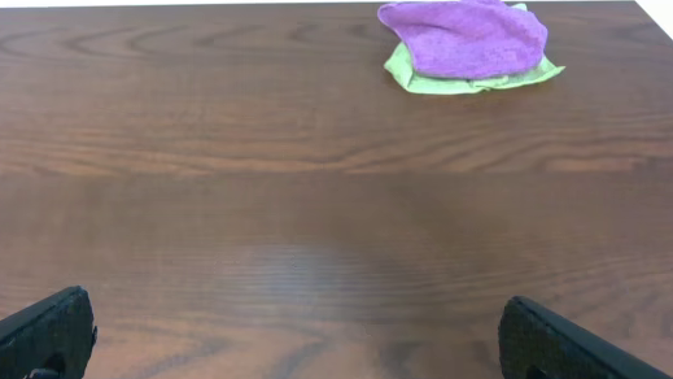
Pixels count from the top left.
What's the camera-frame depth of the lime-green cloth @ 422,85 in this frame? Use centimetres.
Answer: approximately 54.1 cm
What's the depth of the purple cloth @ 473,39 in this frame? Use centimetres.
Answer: approximately 54.2 cm
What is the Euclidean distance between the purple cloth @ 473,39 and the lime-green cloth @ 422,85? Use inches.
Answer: approximately 3.6 in
